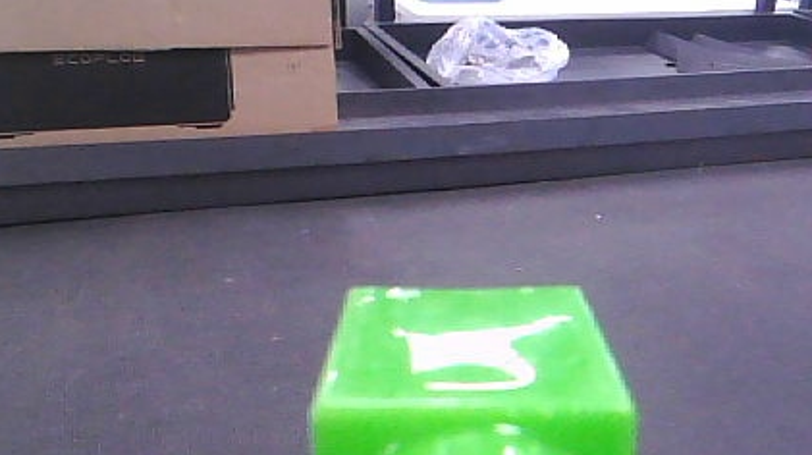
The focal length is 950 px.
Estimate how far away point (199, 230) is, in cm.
91.7
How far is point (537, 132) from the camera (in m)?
1.04
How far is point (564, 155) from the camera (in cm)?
106.9
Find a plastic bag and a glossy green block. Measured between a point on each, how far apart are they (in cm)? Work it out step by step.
Plastic bag: at (481, 51), depth: about 174.3 cm
Glossy green block: at (477, 425), depth: about 9.6 cm
Gap in the image plane: about 43.4 cm
Depth gap = 174.3 - 9.6 = 164.7 cm
Total distance = sqrt(gap in the image plane^2 + depth gap^2) = sqrt(43.4^2 + 164.7^2) = 170.3 cm
